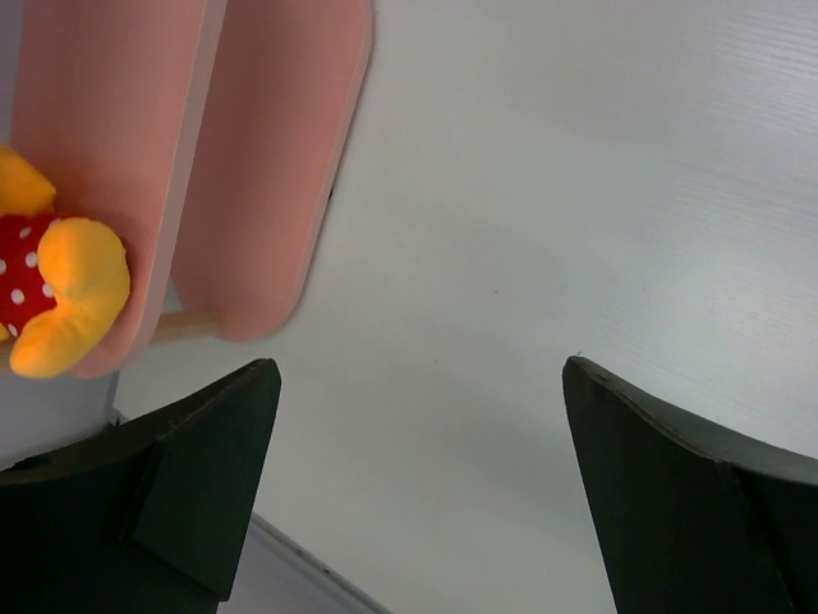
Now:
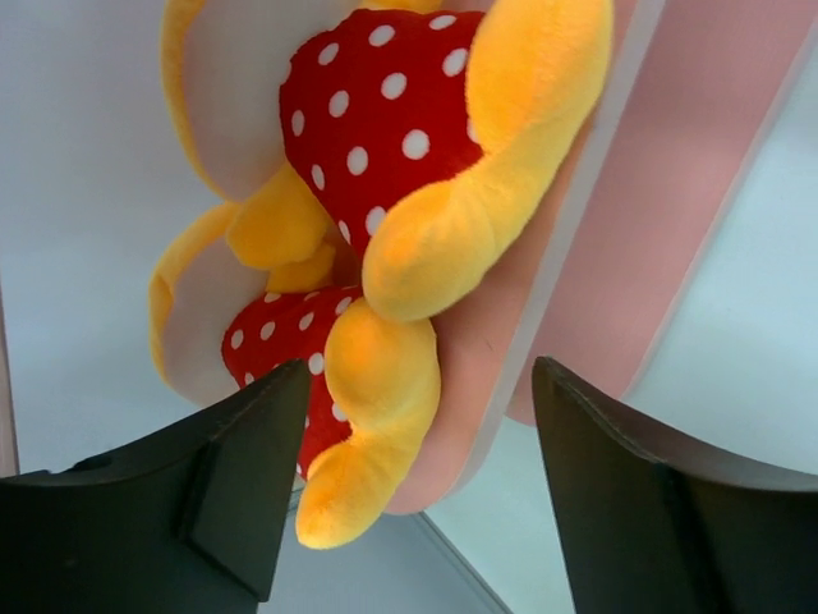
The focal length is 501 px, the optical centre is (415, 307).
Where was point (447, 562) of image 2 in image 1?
hidden
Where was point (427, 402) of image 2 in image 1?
[111, 290]
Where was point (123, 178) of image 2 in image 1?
out of view
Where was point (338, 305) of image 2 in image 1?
[43, 229]
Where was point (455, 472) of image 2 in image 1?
[141, 345]
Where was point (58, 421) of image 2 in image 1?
out of view
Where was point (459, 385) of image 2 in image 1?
[138, 286]
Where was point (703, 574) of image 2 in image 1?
on the gripper
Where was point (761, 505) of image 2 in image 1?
on the gripper
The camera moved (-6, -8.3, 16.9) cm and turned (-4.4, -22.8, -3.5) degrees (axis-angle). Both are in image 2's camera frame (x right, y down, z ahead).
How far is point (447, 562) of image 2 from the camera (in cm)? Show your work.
In image 1: hidden, so can't triangulate
Estimated depth ≈ 56.1 cm
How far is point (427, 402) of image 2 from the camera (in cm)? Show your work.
In image 1: (111, 290)
Lens distortion: small
With the camera's turn undone = (111, 290) rotated by (4.4, 22.8, 3.5) degrees = (342, 245)
Parallax in y = 245 − 402 = -157 px
Pixels from centre = 245 − 307 = -62 px
Depth = (focal length × move down − pixels from centre × move ahead) / parallax = (501 × (-8.3) − (-62) × 16.9) / (-157) = (-4158.3 − (-1047.8)) / (-157) = -3110.5 / (-157) = 19.8 cm
